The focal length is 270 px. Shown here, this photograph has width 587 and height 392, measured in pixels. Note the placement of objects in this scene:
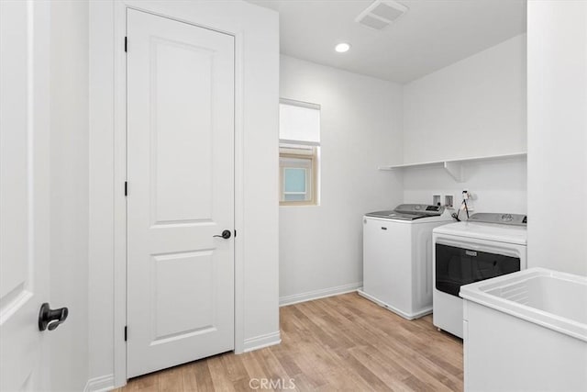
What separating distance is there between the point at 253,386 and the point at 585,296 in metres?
1.74

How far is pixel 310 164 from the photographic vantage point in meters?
3.14

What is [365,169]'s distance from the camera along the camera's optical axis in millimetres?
3391

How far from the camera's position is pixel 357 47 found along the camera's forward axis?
2734mm

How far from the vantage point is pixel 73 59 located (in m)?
1.34

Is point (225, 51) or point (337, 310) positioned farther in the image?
point (337, 310)

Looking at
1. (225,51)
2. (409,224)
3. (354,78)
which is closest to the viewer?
(225,51)

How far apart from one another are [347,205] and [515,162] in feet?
5.48

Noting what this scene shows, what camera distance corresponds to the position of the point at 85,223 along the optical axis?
1.54m

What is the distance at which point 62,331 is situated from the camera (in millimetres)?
1208

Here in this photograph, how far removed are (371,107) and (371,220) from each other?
147 centimetres

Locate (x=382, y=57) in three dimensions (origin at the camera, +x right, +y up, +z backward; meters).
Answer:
(0.98, 1.52, -2.94)

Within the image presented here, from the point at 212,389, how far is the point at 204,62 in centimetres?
215

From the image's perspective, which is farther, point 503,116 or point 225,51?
point 503,116

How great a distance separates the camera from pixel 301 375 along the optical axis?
1.78 metres

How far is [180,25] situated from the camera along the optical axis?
6.01 feet

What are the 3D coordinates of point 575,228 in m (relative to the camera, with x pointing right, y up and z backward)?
(1.43, -0.16, -1.36)

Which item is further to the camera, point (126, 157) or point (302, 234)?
point (302, 234)

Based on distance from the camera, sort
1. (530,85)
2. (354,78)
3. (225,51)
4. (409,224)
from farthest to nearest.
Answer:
(354,78) → (409,224) → (225,51) → (530,85)

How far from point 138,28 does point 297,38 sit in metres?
1.40

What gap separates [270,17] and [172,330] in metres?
2.44

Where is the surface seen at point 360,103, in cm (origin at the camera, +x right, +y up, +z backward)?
(84, 116, -336)

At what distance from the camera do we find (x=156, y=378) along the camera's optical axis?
1747mm
